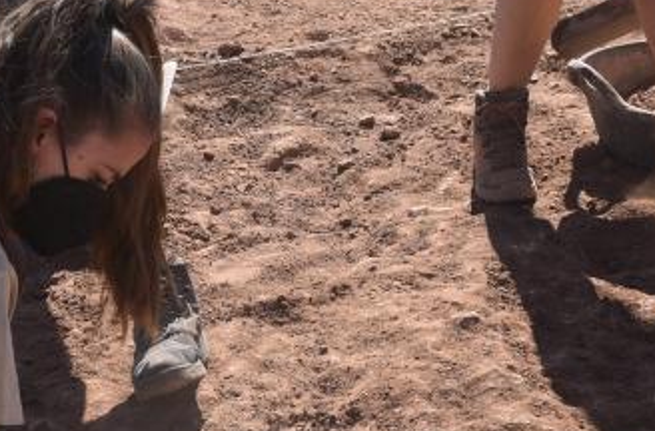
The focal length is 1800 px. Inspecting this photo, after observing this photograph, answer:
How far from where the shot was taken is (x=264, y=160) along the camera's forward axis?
4.66 meters

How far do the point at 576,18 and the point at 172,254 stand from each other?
1247mm

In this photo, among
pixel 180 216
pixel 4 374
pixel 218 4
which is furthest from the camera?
pixel 218 4

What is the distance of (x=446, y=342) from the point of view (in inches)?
149

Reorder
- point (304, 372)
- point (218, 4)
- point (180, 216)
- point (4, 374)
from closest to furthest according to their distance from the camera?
point (4, 374)
point (304, 372)
point (180, 216)
point (218, 4)

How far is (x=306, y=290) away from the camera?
4066mm

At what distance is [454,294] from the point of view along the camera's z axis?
13.0 feet

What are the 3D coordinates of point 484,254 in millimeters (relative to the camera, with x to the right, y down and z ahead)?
(359, 89, 4123)

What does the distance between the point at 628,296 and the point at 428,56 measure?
1.33 m

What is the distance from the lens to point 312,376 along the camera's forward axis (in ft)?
12.3

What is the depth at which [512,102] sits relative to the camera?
14.0 feet

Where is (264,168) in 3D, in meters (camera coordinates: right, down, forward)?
(-0.16, -0.12, 4.64)

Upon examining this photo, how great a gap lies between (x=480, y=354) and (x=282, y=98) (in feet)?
4.71

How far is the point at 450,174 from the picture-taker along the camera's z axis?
14.7ft

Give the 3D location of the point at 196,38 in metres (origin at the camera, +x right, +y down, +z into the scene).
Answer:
(-0.39, -0.53, 5.39)

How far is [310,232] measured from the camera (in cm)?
433

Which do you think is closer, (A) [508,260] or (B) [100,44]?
(B) [100,44]

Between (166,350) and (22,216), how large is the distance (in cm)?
107

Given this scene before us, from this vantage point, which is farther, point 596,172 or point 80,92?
point 596,172

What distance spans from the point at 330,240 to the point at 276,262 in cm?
16

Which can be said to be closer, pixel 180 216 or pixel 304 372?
pixel 304 372

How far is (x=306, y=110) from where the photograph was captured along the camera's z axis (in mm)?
4886

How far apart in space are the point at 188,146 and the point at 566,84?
1043mm
